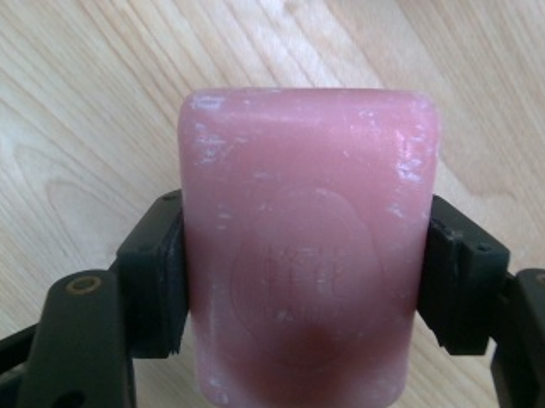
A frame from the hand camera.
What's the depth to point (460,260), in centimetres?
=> Point (460,260) sits about 7.4 centimetres away.
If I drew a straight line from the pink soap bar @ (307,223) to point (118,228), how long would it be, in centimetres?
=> Looks like 8.5 centimetres.
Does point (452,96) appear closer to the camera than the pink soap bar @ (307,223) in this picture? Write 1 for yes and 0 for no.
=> 0
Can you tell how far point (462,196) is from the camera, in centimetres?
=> It's 13.3 centimetres away.
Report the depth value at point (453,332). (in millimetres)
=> Approximately 75 millimetres.
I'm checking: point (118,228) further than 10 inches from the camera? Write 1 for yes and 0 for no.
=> 0
